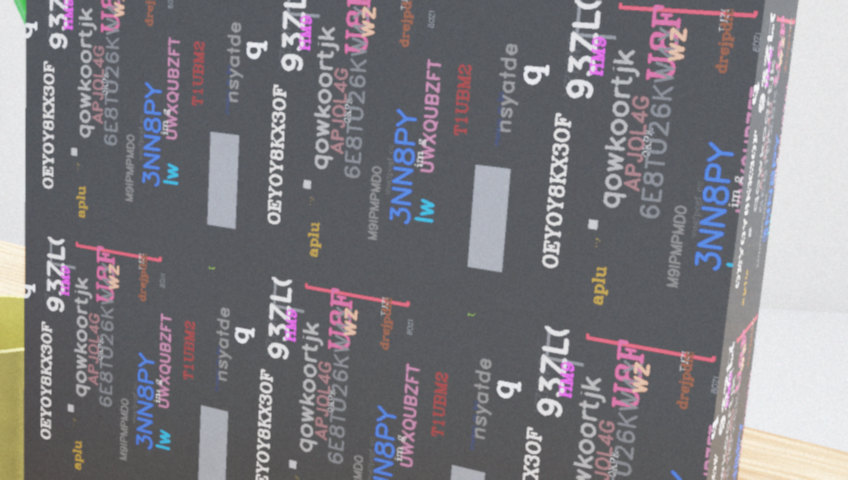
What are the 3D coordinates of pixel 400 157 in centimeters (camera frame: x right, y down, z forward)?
(-0.6, -2.2, 30.3)

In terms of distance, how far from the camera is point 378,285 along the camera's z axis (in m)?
0.311

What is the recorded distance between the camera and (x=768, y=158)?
300 mm

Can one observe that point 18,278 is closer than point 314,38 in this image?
No

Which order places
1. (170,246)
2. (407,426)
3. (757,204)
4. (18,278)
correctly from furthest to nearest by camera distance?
(18,278) > (170,246) > (407,426) > (757,204)

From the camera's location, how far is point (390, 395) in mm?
314

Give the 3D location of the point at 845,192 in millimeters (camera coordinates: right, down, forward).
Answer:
(1301, -147, 3583)

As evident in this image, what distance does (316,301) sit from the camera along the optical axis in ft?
1.049

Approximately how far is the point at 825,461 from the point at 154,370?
381mm

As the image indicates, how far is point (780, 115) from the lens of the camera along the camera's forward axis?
30.9cm

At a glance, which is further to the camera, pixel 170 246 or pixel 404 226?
pixel 170 246

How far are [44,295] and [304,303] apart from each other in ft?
0.307

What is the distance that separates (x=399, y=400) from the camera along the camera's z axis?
0.313 m

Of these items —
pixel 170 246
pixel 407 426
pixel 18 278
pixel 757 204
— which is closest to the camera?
pixel 757 204

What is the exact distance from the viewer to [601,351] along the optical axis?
0.942ft

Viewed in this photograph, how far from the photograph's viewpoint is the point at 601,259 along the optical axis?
0.284 meters

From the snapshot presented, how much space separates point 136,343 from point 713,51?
189 mm

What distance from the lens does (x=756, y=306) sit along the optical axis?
0.319 meters

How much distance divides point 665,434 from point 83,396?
18.2 centimetres

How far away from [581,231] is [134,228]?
5.39 inches

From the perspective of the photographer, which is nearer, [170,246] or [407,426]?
[407,426]

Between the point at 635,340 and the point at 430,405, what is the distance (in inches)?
2.35

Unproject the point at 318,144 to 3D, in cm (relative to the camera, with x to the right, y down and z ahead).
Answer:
(-2.8, -2.6, 31.3)
